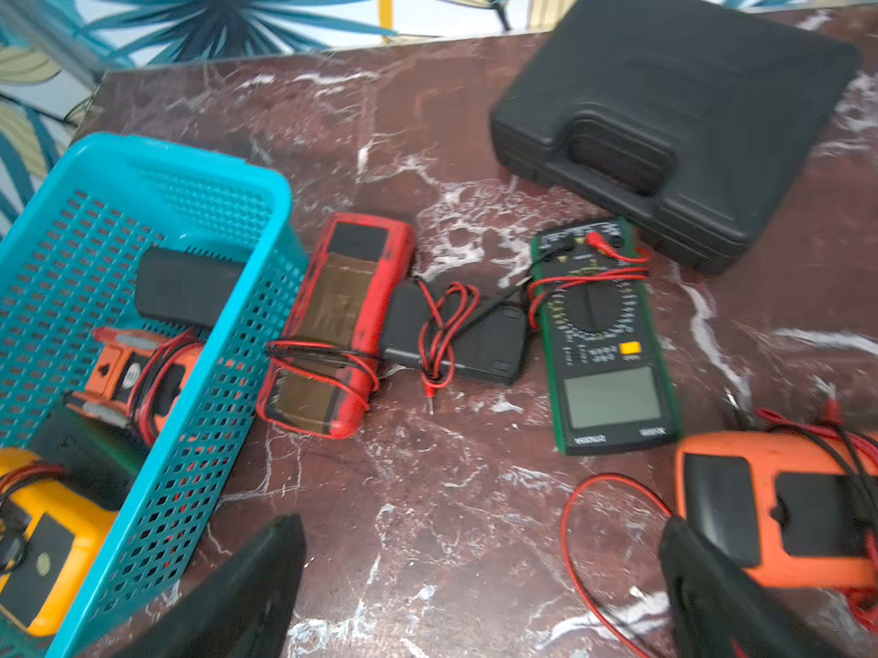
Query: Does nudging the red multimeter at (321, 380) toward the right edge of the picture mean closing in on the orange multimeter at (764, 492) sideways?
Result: yes
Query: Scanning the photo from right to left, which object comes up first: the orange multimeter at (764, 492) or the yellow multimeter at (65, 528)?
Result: the orange multimeter
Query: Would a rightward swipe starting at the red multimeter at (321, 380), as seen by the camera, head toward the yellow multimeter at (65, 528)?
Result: no
